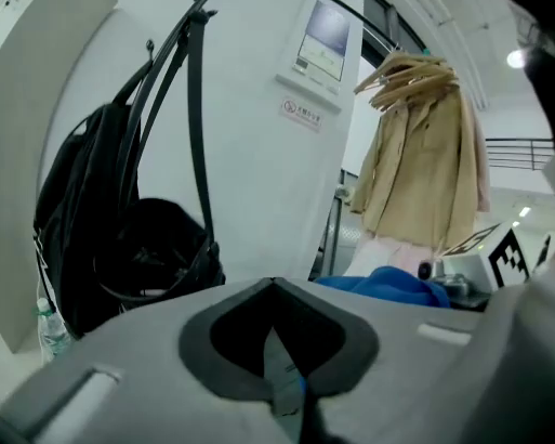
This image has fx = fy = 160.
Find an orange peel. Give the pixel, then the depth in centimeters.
no orange peel in view
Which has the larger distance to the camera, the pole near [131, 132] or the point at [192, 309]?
the pole near [131, 132]
